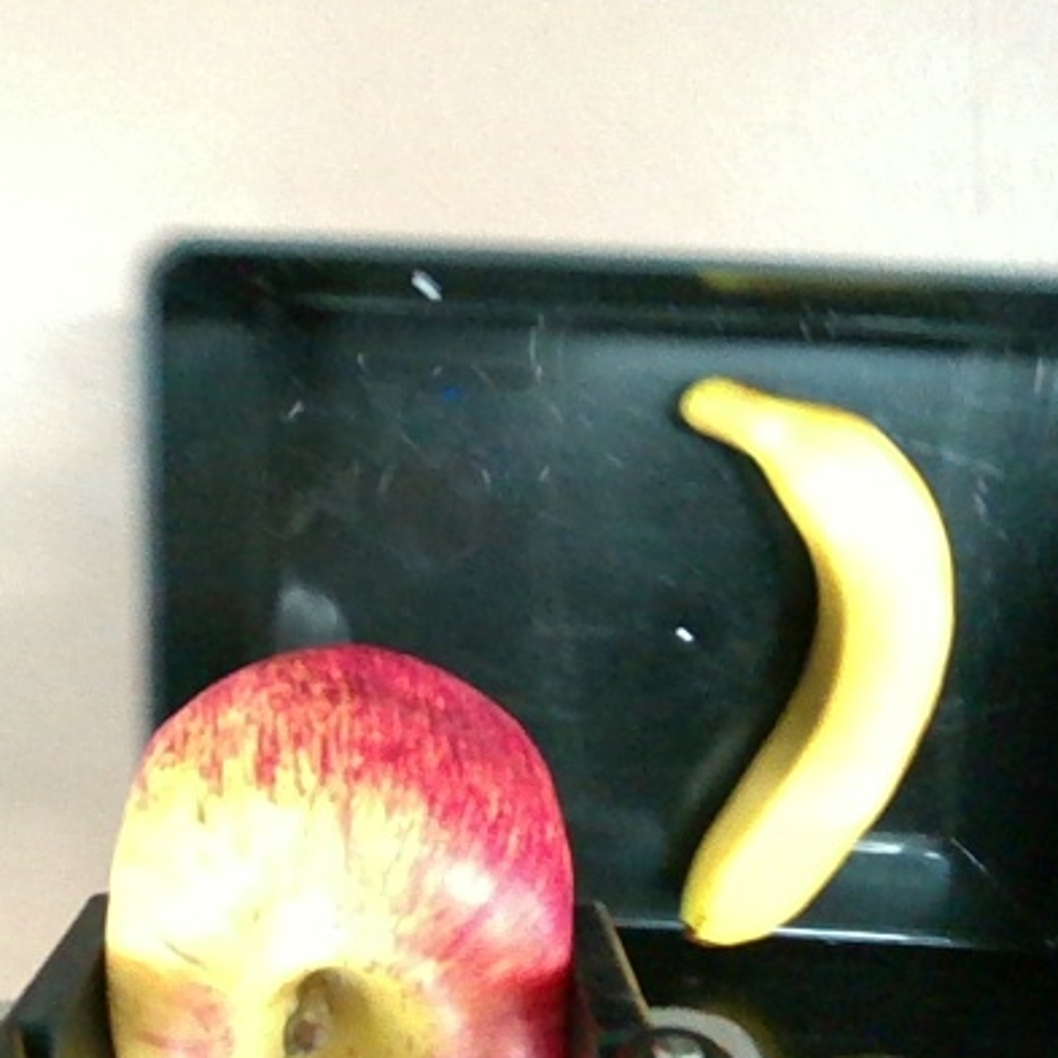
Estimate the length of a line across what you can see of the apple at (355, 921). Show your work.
True size ≈ 6.2 cm
Opposite edges: (105, 947), (571, 899)
Size in the image = sqrt((571 - 105)^2 + (947 - 899)^2) = 468 px
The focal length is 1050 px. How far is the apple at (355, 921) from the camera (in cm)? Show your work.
Distance from the camera = focal length * true size / size in the image = 1050 * 6.2 / 468 = 13.9 cm
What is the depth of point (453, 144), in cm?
32.9
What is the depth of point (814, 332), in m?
0.333
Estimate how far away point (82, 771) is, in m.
0.385
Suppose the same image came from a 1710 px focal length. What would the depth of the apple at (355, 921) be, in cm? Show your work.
Distance from the camera = focal length * true size / size in the image = 1710 * 6.2 / 468 = 22.7 cm
